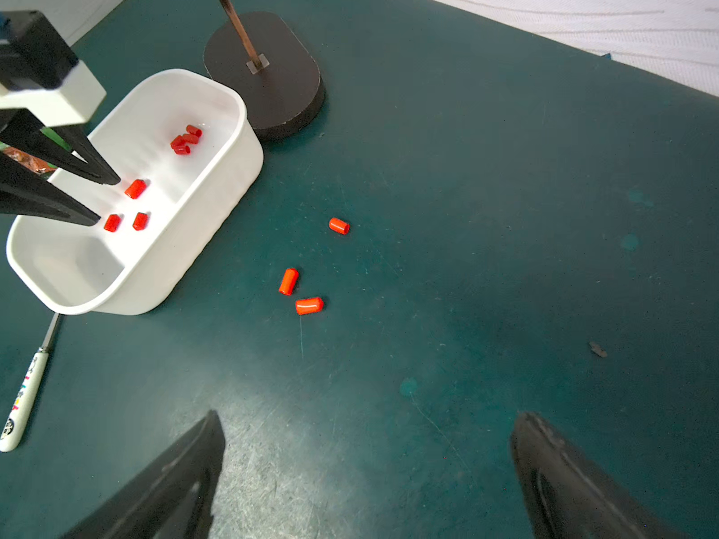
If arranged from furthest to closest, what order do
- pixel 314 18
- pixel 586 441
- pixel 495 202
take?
1. pixel 314 18
2. pixel 495 202
3. pixel 586 441

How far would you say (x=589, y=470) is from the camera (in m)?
0.071

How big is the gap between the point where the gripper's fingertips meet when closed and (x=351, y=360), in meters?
0.178

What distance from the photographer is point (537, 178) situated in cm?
30.2

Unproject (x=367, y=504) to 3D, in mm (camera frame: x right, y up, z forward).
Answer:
(6, -166, 233)

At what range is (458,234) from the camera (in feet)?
0.970

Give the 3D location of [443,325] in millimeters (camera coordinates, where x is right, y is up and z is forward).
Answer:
(75, -46, 269)

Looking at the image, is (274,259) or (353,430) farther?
(274,259)

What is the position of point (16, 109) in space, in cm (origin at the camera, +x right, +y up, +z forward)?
(-23.8, 10.3, 20.9)

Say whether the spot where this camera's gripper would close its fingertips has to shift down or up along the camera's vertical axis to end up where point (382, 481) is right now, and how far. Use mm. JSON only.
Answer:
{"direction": "down", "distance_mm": 104}

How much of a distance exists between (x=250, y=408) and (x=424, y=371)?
157 millimetres

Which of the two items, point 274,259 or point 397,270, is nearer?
point 397,270

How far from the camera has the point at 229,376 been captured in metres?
0.285

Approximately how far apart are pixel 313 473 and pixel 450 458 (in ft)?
0.359

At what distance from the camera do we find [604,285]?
0.847ft

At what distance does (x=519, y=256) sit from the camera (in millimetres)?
279

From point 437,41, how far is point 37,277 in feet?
1.655

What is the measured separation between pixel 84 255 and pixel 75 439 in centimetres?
18.0

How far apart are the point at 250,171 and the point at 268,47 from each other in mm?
191

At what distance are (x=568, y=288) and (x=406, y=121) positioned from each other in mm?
237

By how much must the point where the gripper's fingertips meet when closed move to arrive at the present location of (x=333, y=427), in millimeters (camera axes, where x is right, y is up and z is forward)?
(-23, -74, 159)

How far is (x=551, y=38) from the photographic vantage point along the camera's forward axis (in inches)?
14.44

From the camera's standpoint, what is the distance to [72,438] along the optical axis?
290mm

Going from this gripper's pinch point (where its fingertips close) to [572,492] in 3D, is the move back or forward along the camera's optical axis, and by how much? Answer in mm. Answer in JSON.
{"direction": "back", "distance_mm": 25}

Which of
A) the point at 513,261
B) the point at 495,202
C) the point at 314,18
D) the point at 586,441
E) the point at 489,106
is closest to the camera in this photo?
the point at 586,441

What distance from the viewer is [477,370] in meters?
0.252

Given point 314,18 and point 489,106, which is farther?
point 314,18
